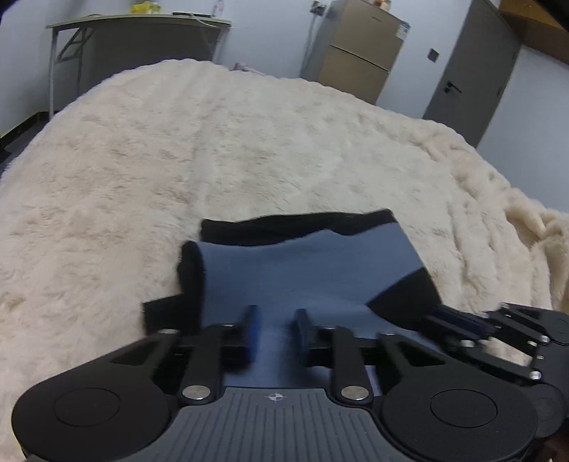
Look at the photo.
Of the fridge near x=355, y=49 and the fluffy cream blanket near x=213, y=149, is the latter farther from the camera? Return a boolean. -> false
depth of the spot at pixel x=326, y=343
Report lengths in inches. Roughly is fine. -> 4
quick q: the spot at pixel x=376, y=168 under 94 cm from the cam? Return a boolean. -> true
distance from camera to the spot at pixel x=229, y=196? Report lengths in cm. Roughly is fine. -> 24
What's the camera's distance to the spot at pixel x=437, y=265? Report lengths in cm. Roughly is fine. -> 27
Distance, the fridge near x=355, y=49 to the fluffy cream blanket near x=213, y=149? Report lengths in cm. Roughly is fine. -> 125
